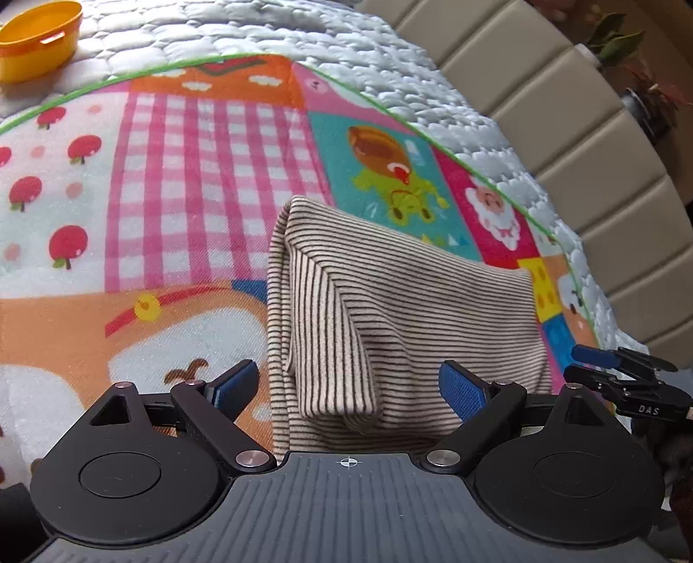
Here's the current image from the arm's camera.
[INFO] point (133, 63) distance from viewpoint: 0.232 metres
[INFO] point (530, 213) depth estimate: 0.553 metres
[INFO] point (558, 241) depth from viewpoint: 0.584 metres
[INFO] more distant: point (229, 139) or point (425, 196): point (425, 196)
[INFO] 3D dist point (338, 123) to point (229, 139): 0.135 metres
[INFO] distance between point (528, 512) and point (133, 63): 0.437 metres
[INFO] distance between point (425, 196) and point (558, 241): 0.422 metres
